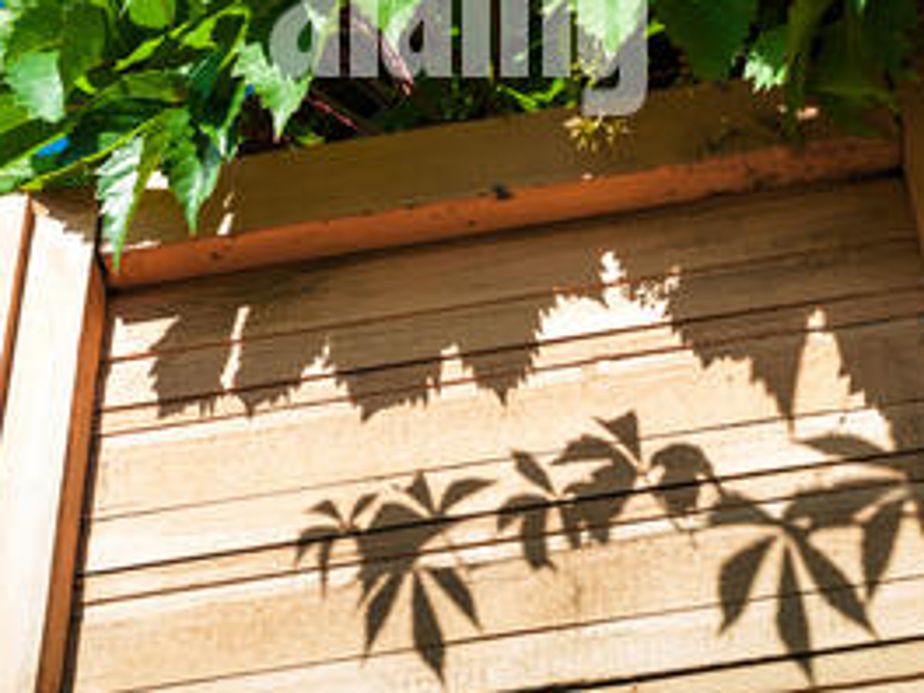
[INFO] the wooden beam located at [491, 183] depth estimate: 2.01 metres
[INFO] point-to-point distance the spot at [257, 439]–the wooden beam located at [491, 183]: 0.29 metres
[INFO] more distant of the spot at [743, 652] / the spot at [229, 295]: the spot at [229, 295]
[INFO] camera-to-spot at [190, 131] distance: 2.02 metres
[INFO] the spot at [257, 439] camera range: 1.95 metres
